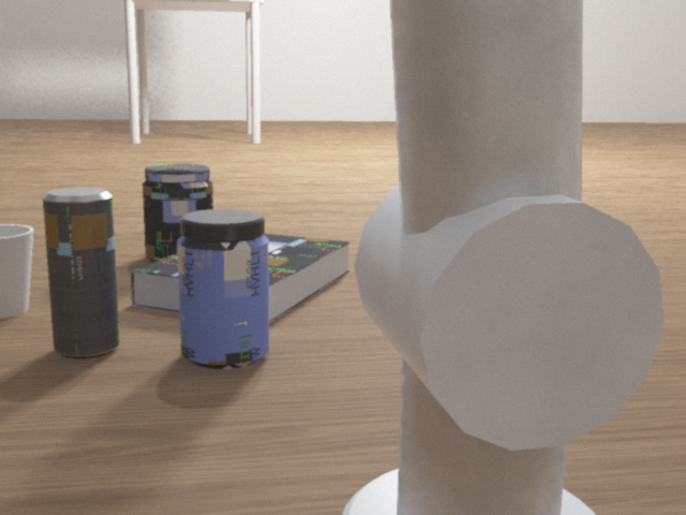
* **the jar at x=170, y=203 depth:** 91.0 cm.
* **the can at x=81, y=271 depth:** 60.7 cm.
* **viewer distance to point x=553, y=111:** 27.4 cm.
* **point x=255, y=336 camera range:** 61.3 cm.
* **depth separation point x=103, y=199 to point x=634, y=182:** 110.9 cm.
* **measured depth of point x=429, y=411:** 30.9 cm.
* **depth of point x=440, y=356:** 26.8 cm.
